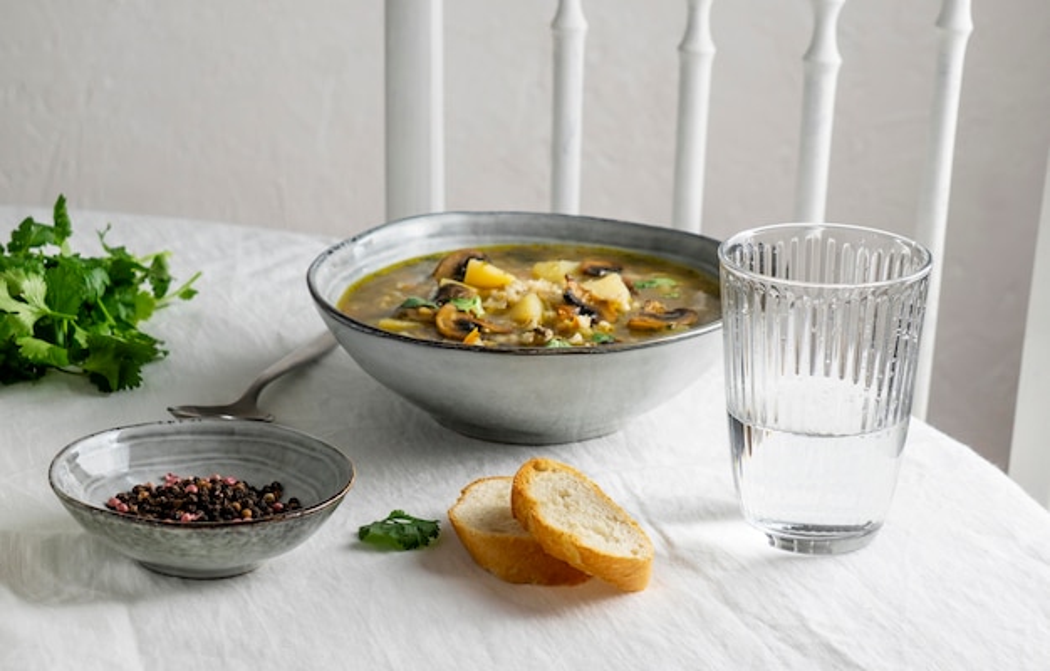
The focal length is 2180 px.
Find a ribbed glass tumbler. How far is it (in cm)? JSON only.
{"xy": [821, 378], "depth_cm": 84.1}
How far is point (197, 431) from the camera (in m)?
0.885
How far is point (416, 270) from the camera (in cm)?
103.2
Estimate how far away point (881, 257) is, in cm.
88.9
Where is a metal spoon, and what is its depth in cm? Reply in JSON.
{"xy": [259, 384], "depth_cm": 99.4}
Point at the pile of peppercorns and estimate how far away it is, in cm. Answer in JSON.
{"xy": [203, 500], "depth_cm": 84.0}
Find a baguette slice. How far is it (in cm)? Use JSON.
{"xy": [505, 537], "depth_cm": 83.7}
